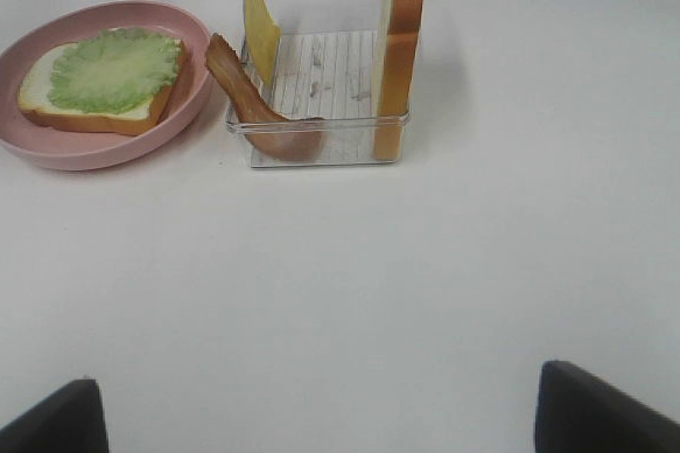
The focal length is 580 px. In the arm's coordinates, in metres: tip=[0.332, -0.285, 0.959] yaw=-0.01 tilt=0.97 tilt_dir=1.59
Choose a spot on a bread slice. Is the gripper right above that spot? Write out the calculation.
Bread slice: at (398, 28)
Spot straight below the gripper: below the image
Gap right in the image: about 0.053 m
Gap up in the image: about 0.275 m
Image right, in the arm's axes = (cos(yaw), sin(yaw)) = (cos(-0.01), sin(-0.01)) = (1.000, -0.010)
Image up, in the arm's axes = (-sin(yaw), cos(yaw)) = (0.010, 1.000)
Move = gap right * image right + gap up * image up = 0.053 * (1.000, -0.010) + 0.275 * (0.010, 1.000) = (0.056, 0.274) m
Goal = tip + move = (0.332, -0.285) + (0.056, 0.274) = (0.388, -0.011) m
Length of the move = sqrt(0.056^2 + 0.274^2) = 0.280 m
Lined up (within 0.02 m)? 0.280 >= 0.02, so no
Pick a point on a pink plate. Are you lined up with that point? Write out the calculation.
Pink plate: at (50, 148)
Spot straight below the gripper: below the image
Gap right in the image: about -0.219 m
Gap up in the image: about 0.312 m
Image right, in the arm's axes = (cos(yaw), sin(yaw)) = (cos(-0.01), sin(-0.01)) = (1.000, -0.010)
Image up, in the arm's axes = (-sin(yaw), cos(yaw)) = (0.010, 1.000)
Move = gap right * image right + gap up * image up = -0.219 * (1.000, -0.010) + 0.312 * (0.010, 1.000) = (-0.216, 0.314) m
Goal = tip + move = (0.332, -0.285) + (-0.216, 0.314) = (0.116, 0.029) m
Length of the move = sqrt((-0.216)^2 + 0.314^2) = 0.381 m
Lined up (within 0.02 m)? 0.381 >= 0.02, so no
